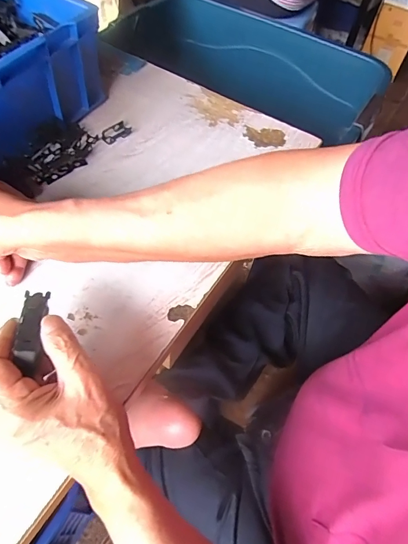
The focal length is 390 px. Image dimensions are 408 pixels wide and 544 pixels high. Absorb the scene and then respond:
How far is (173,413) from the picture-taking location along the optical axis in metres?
0.52

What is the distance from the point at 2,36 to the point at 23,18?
64 millimetres

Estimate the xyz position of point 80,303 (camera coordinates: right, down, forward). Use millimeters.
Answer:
(-125, 32, 399)

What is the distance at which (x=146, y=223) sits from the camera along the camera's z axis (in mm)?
313

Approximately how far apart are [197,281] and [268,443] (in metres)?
0.22

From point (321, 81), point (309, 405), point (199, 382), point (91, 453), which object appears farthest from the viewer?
point (321, 81)

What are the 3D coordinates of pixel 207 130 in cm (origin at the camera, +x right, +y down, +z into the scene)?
(0.4, -20.5, 56.4)

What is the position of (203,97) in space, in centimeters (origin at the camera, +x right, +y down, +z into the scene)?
(-0.1, -27.1, 60.3)

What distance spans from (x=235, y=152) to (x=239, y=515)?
17.74 inches

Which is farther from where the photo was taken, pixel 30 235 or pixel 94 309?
pixel 94 309

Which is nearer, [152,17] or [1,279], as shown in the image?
[1,279]

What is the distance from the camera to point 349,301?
23.69 inches

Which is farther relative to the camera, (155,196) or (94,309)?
(94,309)

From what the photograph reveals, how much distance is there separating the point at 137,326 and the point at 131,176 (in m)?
0.21

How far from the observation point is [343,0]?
1979 mm

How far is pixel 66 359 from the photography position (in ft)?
0.95

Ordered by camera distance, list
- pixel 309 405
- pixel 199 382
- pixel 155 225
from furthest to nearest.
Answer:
pixel 199 382
pixel 309 405
pixel 155 225

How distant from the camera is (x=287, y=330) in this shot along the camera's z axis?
0.61 metres

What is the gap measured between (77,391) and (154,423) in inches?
10.39

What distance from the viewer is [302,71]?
890 mm

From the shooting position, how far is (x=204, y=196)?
303 mm

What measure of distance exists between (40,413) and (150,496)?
98mm

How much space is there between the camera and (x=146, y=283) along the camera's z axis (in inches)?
16.47
